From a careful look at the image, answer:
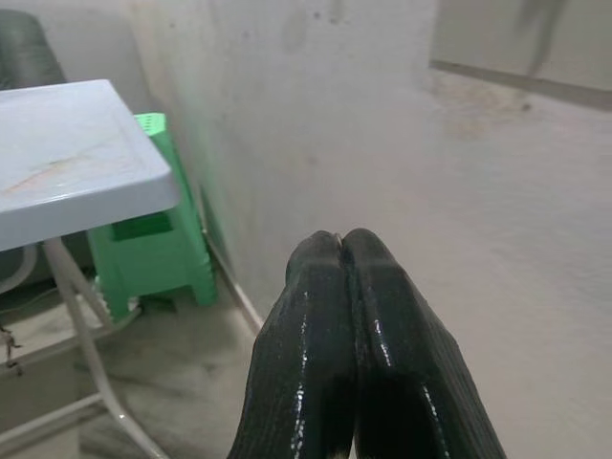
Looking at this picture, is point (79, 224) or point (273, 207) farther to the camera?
point (273, 207)

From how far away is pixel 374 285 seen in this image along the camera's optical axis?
0.07 meters

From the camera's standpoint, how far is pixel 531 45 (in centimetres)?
23.2

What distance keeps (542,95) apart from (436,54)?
9.2 cm

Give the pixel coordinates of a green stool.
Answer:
(158, 239)

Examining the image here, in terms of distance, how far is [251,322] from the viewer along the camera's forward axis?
1171mm

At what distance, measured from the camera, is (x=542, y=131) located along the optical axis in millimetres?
242

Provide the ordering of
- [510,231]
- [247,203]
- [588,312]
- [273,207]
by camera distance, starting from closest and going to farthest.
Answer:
1. [588,312]
2. [510,231]
3. [273,207]
4. [247,203]

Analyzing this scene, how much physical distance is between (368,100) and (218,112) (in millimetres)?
595

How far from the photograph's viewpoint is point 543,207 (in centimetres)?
25.8

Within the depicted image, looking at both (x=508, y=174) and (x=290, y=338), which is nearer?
(x=290, y=338)

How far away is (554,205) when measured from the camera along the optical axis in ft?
0.82

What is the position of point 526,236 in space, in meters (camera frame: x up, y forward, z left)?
(-0.008, 0.276, -0.158)

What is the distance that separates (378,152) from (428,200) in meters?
0.08

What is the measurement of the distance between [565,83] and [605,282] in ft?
0.40

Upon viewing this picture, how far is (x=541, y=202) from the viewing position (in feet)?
0.84

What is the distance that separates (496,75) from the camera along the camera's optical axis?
0.847ft

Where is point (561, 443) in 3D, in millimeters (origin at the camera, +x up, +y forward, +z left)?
(-173, 304, -201)
